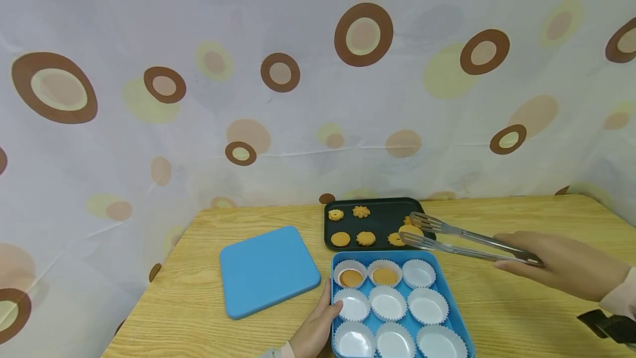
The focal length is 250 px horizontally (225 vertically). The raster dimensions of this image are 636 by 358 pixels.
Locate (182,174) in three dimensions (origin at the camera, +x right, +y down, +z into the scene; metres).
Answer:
(-0.332, -0.015, 0.628)

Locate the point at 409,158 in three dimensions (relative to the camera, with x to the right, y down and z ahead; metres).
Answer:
(0.223, -0.056, 0.565)

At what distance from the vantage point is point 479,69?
43.4 cm

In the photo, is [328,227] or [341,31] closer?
[341,31]

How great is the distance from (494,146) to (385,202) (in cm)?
26.9

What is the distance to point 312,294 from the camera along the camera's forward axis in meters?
0.46

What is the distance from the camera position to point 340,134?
54.4 centimetres

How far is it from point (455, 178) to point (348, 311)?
1.356ft

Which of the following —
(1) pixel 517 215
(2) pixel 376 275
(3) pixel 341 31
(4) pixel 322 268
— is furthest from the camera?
(1) pixel 517 215

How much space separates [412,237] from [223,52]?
488mm

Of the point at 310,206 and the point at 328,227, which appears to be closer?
the point at 328,227

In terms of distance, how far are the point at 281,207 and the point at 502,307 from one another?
1.663 ft

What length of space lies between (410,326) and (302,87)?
487 millimetres

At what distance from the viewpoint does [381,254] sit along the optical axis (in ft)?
1.55

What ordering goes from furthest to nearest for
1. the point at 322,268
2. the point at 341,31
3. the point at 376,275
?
the point at 322,268, the point at 376,275, the point at 341,31

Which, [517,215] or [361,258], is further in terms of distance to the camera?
[517,215]

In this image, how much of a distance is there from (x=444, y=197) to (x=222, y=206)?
59.8 centimetres

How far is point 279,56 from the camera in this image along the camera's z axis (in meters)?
0.45

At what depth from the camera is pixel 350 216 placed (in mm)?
615

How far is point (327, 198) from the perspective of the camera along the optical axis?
0.66 m

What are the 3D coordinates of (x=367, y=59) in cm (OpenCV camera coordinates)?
(10.0, -24.1, 44.5)

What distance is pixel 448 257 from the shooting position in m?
0.49

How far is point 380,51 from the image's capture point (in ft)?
1.42
